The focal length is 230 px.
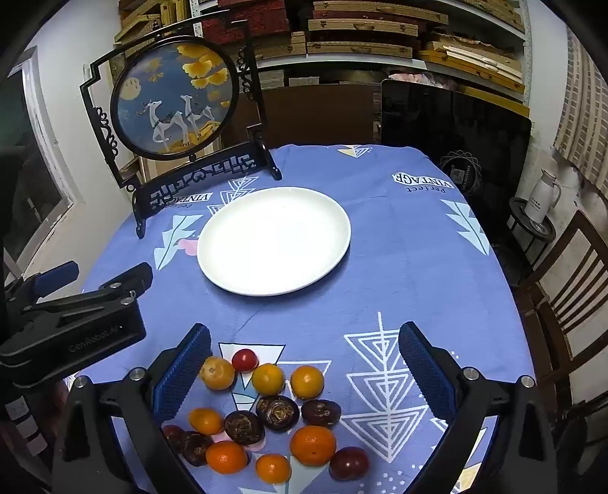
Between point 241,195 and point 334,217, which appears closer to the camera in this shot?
point 334,217

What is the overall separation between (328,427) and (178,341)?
233mm

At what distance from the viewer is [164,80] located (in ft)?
1.064

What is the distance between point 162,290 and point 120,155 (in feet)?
4.615

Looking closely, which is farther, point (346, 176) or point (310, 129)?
point (310, 129)

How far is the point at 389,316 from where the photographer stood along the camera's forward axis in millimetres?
290

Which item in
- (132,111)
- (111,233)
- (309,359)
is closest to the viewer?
(309,359)

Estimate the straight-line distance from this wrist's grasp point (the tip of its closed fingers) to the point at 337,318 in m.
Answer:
0.179

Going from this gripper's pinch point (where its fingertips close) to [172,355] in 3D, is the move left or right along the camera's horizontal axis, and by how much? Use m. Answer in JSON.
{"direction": "left", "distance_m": 0.056}

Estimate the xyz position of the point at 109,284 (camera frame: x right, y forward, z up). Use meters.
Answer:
(-0.106, 0.094, -0.014)

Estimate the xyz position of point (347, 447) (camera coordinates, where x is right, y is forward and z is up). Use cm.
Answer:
(4.3, 17.7, -19.1)

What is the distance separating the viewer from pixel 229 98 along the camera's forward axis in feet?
1.396

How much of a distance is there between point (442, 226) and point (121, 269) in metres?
0.664

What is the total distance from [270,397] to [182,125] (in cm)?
55.4

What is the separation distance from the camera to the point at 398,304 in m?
0.301

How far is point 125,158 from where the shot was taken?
1121 millimetres

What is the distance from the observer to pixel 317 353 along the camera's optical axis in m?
0.269

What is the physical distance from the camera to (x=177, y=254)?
0.407 meters

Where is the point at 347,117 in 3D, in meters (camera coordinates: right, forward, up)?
(0.217, 1.035, 0.725)

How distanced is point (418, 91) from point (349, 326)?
115.9 centimetres

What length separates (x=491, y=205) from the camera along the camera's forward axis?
1.118 meters

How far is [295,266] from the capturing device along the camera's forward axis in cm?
35.4

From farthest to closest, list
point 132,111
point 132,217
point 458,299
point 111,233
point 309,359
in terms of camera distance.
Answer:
point 111,233, point 132,217, point 132,111, point 458,299, point 309,359

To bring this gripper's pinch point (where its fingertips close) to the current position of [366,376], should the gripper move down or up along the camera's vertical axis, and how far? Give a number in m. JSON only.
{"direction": "down", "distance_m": 0.100}

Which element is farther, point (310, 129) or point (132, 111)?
point (310, 129)

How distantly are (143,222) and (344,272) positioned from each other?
0.494 metres

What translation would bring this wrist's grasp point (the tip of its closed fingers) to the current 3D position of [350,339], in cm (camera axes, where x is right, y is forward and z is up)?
(5.5, 14.8, -6.4)
